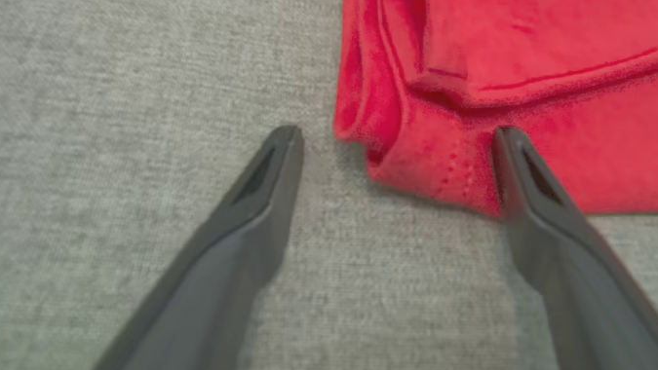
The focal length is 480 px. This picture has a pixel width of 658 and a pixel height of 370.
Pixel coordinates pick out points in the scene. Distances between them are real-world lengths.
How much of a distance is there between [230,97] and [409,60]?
3.8 centimetres

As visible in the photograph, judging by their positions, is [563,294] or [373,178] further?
[373,178]

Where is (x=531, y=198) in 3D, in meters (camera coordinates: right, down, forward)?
(0.035, 0.002, 0.080)

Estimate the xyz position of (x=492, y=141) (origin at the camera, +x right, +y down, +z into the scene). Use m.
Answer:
(0.034, -0.009, 0.096)

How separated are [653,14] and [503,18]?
39 mm

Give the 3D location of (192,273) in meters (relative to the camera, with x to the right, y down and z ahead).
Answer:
(-0.019, 0.012, 0.073)

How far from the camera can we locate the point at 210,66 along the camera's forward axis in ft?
0.339

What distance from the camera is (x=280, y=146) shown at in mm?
91

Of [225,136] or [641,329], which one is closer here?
[641,329]

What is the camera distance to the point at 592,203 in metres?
0.096

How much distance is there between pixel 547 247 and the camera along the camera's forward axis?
75mm

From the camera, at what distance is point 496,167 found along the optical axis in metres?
0.094

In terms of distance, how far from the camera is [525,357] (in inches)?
3.33

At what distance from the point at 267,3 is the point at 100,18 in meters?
0.037

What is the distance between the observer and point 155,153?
0.094m

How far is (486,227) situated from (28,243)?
0.268 ft

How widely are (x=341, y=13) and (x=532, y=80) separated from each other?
4.8 centimetres

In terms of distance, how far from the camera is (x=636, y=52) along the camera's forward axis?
0.100 m

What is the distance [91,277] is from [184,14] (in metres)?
0.059

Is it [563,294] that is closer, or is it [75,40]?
[563,294]

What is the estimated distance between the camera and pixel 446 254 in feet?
0.298
